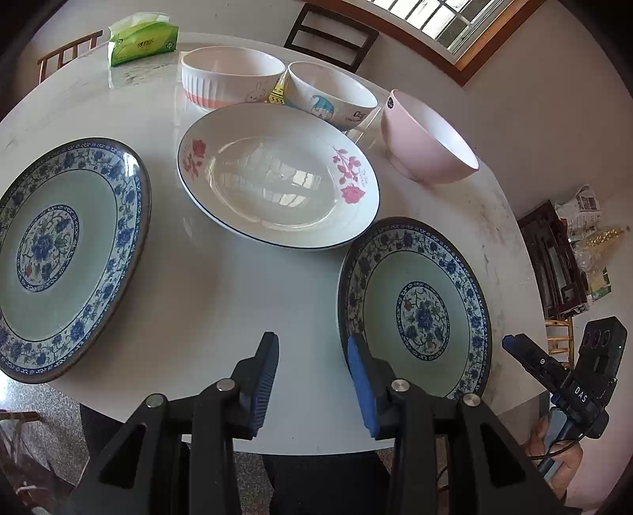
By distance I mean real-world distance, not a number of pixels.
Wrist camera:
distance the point at 259,144 to the point at 323,77: 0.150m
depth at the table located at 206,285: 0.143m
proximity winner the point at 498,134 vs the point at 420,138: the point at 420,138
